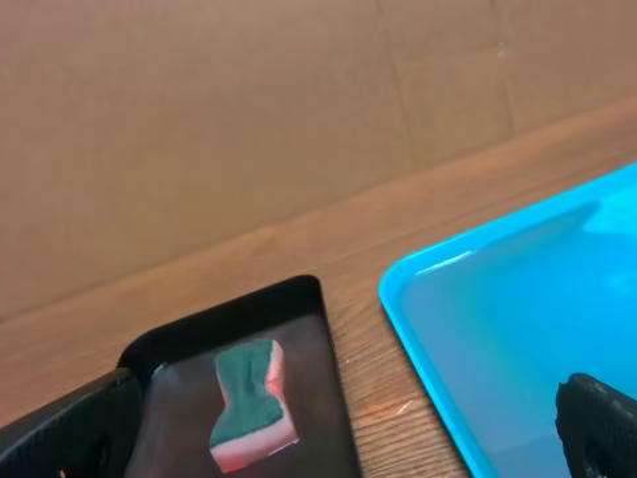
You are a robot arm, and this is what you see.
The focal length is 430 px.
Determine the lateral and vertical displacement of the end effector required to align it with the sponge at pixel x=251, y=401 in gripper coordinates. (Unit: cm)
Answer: Left: 6.8 cm, down: 16.1 cm
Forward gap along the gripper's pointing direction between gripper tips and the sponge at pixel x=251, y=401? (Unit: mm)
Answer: Approx. 148 mm
